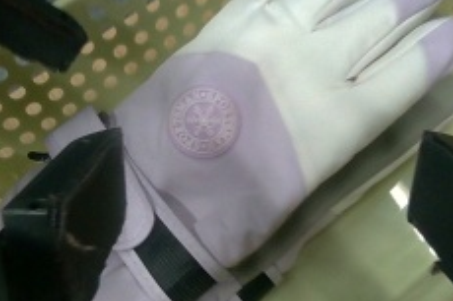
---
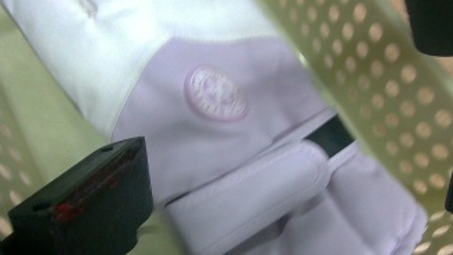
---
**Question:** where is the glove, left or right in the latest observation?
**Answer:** right

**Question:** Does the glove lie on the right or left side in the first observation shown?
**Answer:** right

